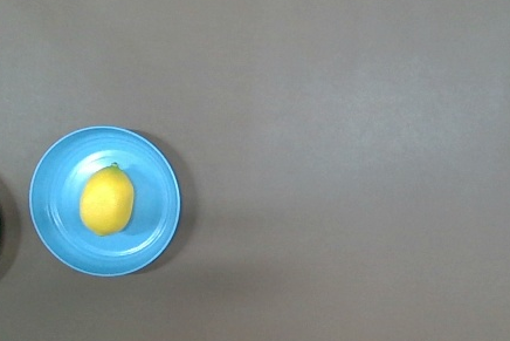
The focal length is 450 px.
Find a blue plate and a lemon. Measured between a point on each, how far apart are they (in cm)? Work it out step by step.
Blue plate: pixel (87, 150), depth ~ 60.9 cm
Lemon: pixel (105, 206), depth ~ 55.8 cm
Difference across the image ~ 8.8 cm
Depth difference = 60.9 - 55.8 = 5.1 cm
Straight-line distance = sqrt(difference across the image**2 + depth difference**2) = sqrt(8.8**2 + 5.1**2) = 10.2 cm
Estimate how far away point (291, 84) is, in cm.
61.1
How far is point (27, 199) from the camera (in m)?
0.63
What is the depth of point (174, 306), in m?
0.63
